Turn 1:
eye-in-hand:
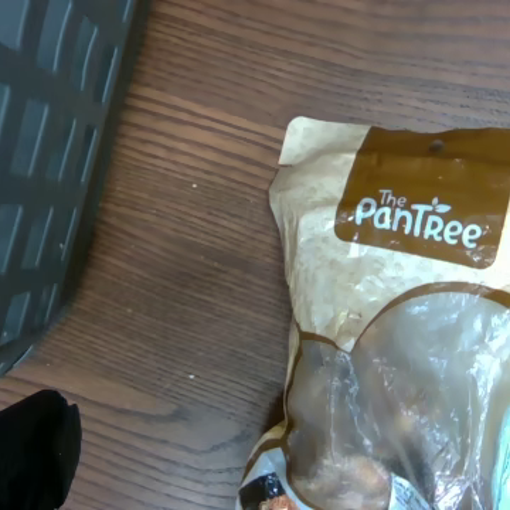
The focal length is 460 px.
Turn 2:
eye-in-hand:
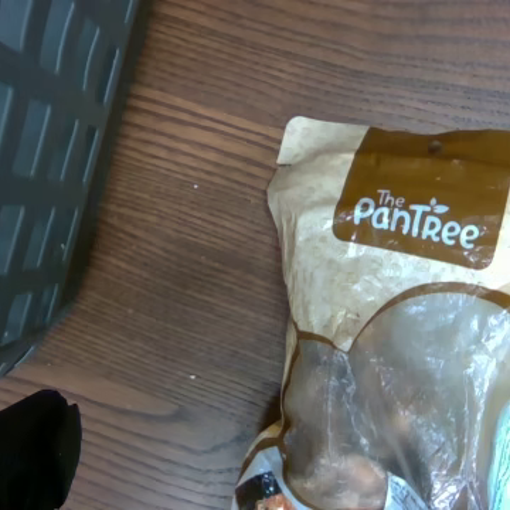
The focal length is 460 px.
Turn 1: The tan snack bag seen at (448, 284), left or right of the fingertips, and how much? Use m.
0.07 meters right.
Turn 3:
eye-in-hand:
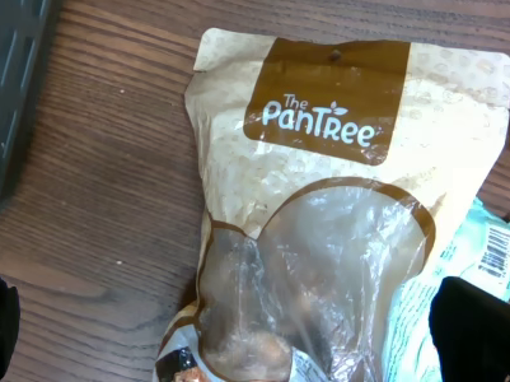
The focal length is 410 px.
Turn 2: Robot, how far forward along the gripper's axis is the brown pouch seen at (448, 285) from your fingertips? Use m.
0.10 meters.
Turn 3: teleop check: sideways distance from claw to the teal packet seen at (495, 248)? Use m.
0.15 meters right.
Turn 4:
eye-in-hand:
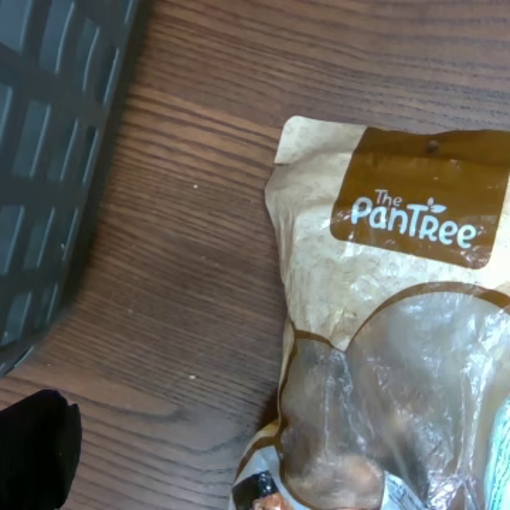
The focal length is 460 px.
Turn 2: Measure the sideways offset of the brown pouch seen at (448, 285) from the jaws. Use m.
0.07 meters right.
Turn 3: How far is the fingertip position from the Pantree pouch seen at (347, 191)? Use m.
0.12 meters.
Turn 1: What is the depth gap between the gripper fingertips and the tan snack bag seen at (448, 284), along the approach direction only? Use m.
0.10 meters.
